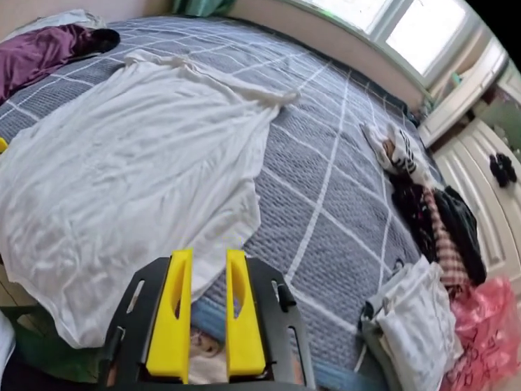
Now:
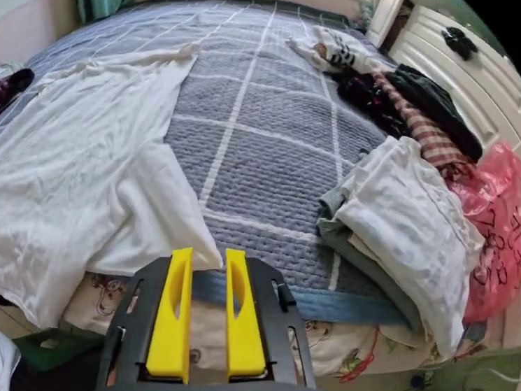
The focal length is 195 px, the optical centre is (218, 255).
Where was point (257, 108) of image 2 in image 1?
[337, 197]
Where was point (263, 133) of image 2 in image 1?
[340, 225]
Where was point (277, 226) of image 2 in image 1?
[335, 315]
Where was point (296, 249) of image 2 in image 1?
[344, 337]
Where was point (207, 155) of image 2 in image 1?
[297, 232]
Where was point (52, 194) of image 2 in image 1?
[132, 200]
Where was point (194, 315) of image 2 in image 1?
hidden
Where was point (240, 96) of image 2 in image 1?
[327, 178]
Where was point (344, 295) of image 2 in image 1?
[360, 376]
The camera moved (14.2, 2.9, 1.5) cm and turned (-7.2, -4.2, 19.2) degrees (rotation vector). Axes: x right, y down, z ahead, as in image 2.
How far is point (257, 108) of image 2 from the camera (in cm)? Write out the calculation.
In image 1: (337, 197)
Lens distortion: too large to triangulate
Depth ≈ 29.9 cm
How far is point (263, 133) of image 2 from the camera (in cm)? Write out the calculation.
In image 1: (340, 225)
Lens distortion: too large to triangulate
Depth ≈ 28.1 cm
